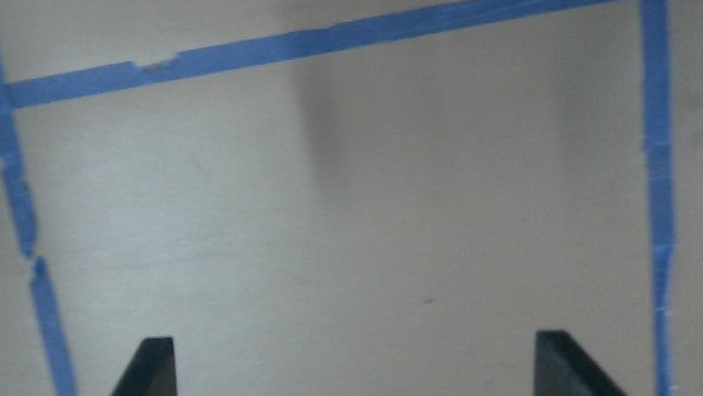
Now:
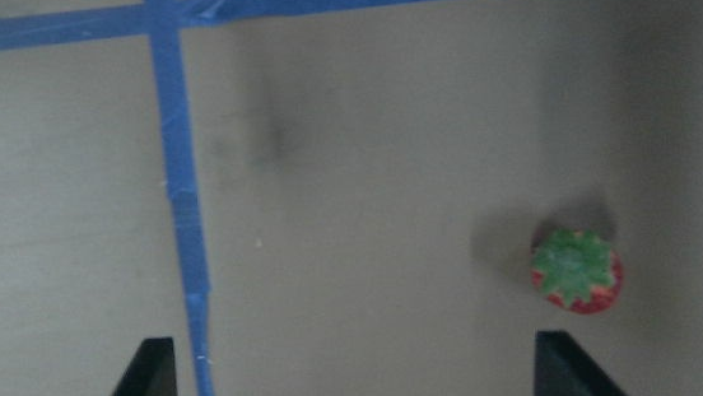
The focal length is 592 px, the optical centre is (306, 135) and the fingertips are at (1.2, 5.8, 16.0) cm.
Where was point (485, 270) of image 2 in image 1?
out of view
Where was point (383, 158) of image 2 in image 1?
out of view
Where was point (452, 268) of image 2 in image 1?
out of view
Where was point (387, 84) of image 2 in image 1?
out of view
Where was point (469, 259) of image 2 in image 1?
out of view
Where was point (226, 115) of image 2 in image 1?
[702, 70]
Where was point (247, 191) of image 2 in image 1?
out of view
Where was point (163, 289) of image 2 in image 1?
[632, 241]
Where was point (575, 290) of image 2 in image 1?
out of view
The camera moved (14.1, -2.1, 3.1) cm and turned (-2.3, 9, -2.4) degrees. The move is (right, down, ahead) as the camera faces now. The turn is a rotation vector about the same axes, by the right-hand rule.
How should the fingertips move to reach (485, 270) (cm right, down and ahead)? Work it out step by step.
Same point in image 1: out of view, so can't triangulate
Estimated depth ≈ 23.9 cm
Right of the camera = (x − centre x) × depth / focal length = (485 − 306) × 23.9 / 592 = 7.2 cm
Down from the camera = (y − centre y) × depth / focal length = (270 − 135) × 23.9 / 592 = 5.5 cm
From the fingertips = (right, down, depth) − fingertips = (7.2, 5.5, 23.9) − (1.2, 5.8, 16.0) = (6.0, -0.3, 7.9) cm
Between the fingers? no
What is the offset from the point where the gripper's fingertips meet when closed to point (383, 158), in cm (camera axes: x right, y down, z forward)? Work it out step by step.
Same point in image 1: out of view, so can't triangulate
Estimated depth ≈ 22.1 cm
Right of the camera = (x − centre x) × depth / focal length = (383 − 306) × 22.1 / 592 = 2.9 cm
Down from the camera = (y − centre y) × depth / focal length = (158 − 135) × 22.1 / 592 = 0.9 cm
From the fingertips = (right, down, depth) − fingertips = (2.9, 0.9, 22.1) − (1.2, 5.8, 16.0) = (1.7, -4.9, 6.1) cm
Between the fingers? no
